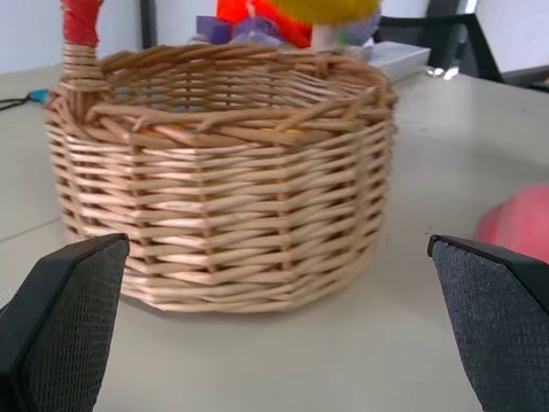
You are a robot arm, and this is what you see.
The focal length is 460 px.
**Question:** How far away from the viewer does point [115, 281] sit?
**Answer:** Its depth is about 0.092m.

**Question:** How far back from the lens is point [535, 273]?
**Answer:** It's about 0.075m away.

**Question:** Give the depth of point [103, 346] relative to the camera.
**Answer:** I'd estimate 0.084m.

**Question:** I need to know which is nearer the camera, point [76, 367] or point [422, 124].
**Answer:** That's point [76, 367].

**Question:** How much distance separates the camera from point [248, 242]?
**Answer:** Roughly 0.211m from the viewpoint.

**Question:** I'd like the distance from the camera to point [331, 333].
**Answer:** 0.237m or so.

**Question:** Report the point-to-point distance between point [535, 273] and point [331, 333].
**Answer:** About 0.171m.

